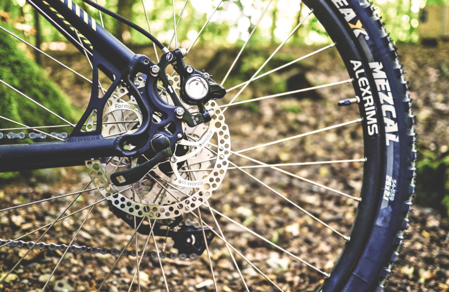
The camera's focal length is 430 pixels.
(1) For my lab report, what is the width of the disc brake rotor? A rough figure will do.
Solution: 18 centimetres.
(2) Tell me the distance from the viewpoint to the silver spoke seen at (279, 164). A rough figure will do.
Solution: 52 centimetres.
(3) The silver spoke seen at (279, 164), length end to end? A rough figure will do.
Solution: 24 centimetres.
